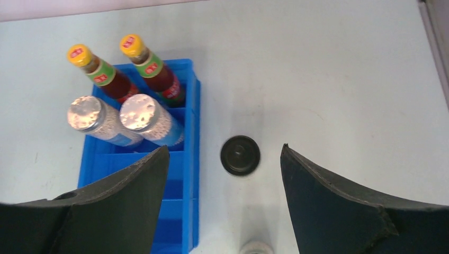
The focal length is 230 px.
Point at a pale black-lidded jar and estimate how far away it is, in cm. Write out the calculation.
Position in the image: (239, 154)
Edges: (220, 155), (260, 155)
Apparent size = 260 − 220 = 40 px
Actual size ≈ 6.0 cm
Distance = focal length × actual size ÷ apparent size = 230 × 6.0 ÷ 40 = 34.5 cm
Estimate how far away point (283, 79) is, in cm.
48.6
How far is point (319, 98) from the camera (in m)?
0.464
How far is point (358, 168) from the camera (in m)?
0.419
